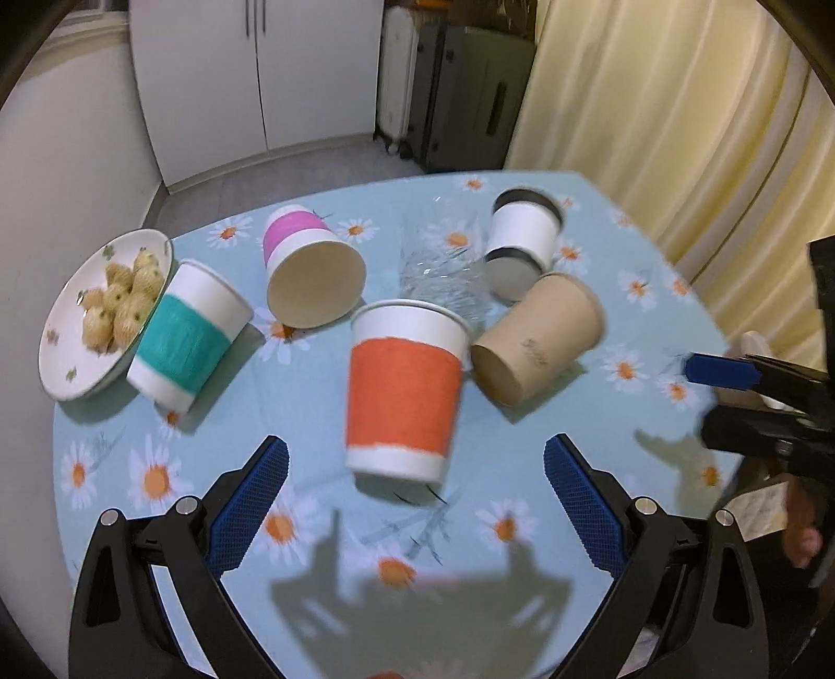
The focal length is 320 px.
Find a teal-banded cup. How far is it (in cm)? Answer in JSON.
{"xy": [201, 314], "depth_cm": 17.3}
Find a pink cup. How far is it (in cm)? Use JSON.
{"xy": [314, 272], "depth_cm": 20.6}
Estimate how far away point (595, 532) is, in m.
0.068
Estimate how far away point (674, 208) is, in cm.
63.9
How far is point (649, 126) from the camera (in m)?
0.585
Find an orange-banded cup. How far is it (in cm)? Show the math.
Pixel: (410, 347)
Edges: (388, 476), (414, 300)
Apparent span = √((414 - 388)² + (476 - 300)²) = 178 px
Real span ≈ 9.4 cm
Depth = focal length · real span / apparent span = 320 · 9.4 / 178 = 16.9 cm
